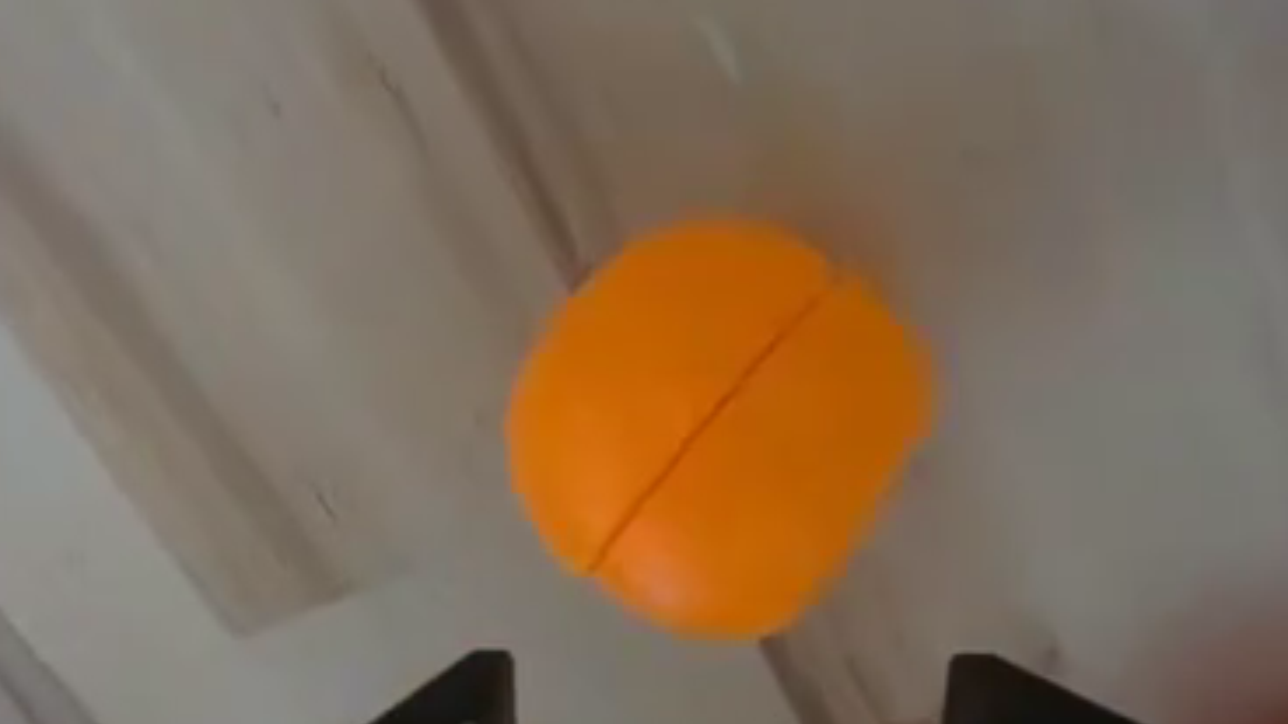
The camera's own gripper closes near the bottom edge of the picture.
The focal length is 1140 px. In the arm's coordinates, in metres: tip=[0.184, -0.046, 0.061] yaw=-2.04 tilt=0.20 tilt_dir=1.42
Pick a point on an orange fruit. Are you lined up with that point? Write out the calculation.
Orange fruit: pixel (719, 414)
Where the gripper would land: (763, 584)
Offset right in the picture ≈ -0.007 m
Offset up in the picture ≈ 0.020 m
Picture right, in the arm's axes = (cos(yaw), sin(yaw)) = (cos(-2.04), sin(-2.04)) = (-0.452, -0.892)
Picture up, in the arm's axes = (-sin(yaw), cos(yaw)) = (0.892, -0.452)
Move = offset right * picture right + offset up * picture up = -0.007 * (-0.452, -0.892) + 0.020 * (0.892, -0.452) = (0.021, -0.003) m
New position = tip + move = (0.184, -0.046) + (0.021, -0.003) = (0.205, -0.049) m
Distance to move = sqrt(0.021^2 + (-0.003)^2) = 0.021 m
Lined up (within 0.02 m)? 0.021 >= 0.02, so no
